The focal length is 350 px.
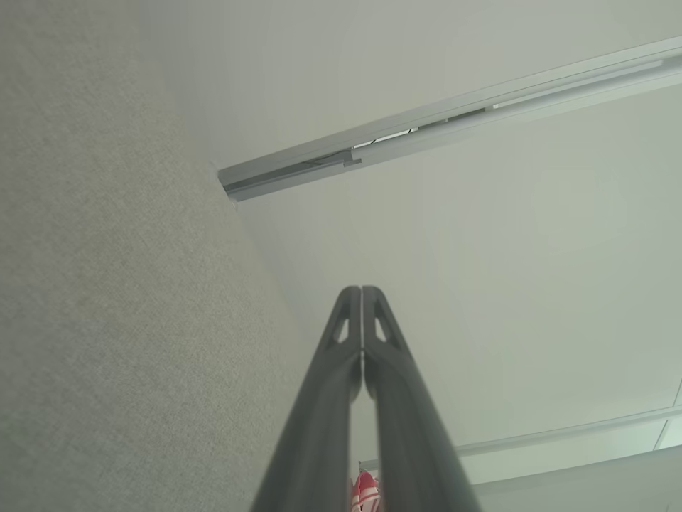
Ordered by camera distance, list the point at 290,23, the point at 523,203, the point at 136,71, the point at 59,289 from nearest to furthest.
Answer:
the point at 59,289 → the point at 136,71 → the point at 290,23 → the point at 523,203

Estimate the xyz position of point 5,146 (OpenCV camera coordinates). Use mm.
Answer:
(-146, -48, 155)

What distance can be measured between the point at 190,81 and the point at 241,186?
0.627 feet

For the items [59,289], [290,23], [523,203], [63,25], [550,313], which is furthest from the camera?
[550,313]

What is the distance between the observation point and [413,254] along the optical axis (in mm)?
695

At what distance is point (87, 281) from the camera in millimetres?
180

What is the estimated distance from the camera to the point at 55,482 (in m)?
0.145

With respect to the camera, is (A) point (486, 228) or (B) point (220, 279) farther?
(A) point (486, 228)

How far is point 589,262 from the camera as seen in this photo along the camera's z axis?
66.0 cm

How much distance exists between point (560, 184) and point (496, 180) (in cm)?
11.4

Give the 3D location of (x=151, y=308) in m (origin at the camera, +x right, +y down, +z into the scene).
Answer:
(-0.112, 0.032, 0.216)

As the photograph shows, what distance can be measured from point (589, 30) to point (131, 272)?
64.5cm

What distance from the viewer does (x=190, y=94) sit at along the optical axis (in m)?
0.568

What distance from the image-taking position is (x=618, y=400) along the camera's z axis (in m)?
0.869

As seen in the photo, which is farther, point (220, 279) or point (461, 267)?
point (461, 267)

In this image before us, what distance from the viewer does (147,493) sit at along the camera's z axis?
18.4cm

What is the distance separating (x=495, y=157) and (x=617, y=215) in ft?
0.859

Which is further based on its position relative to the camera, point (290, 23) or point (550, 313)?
point (550, 313)

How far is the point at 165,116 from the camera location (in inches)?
11.17

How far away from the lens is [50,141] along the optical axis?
177 mm

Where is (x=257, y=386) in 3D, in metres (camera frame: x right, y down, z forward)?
(-0.074, 0.117, 0.320)

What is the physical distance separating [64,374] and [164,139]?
184 mm

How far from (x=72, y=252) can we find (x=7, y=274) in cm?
3.2
